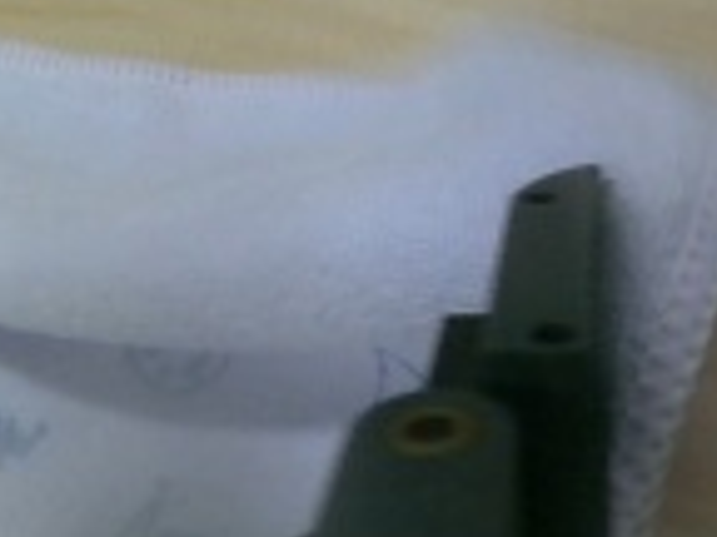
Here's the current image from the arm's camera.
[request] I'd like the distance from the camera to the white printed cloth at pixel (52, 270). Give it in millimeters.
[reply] 182
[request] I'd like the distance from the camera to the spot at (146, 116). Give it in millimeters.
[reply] 199
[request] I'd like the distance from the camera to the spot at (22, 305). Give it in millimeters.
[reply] 182
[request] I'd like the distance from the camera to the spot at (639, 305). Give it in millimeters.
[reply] 127
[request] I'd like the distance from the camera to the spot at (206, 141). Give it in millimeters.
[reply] 190
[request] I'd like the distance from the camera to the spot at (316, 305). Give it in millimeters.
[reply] 157
